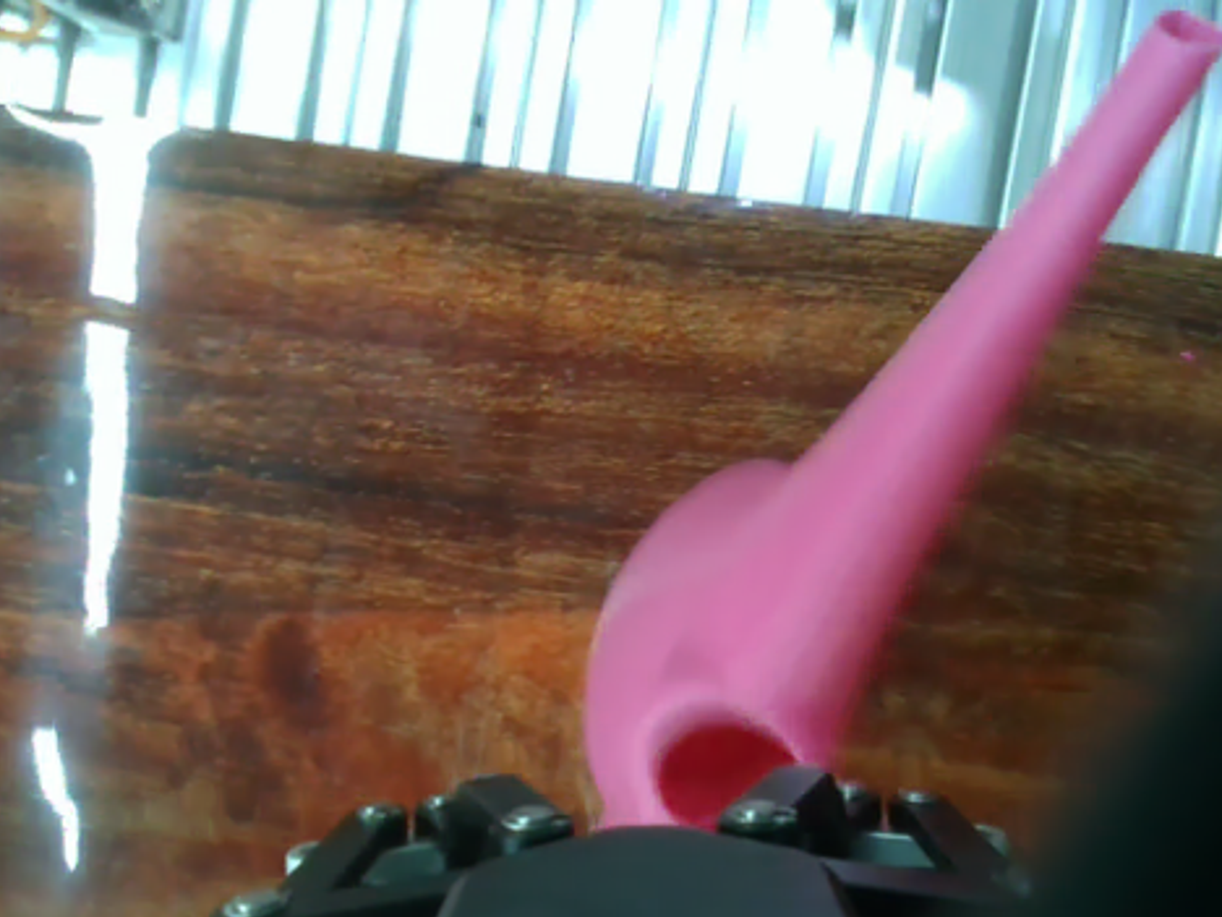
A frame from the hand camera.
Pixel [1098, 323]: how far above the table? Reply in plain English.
It's 0.0 in up.

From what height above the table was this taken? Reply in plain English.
The camera is at 21.4 in.

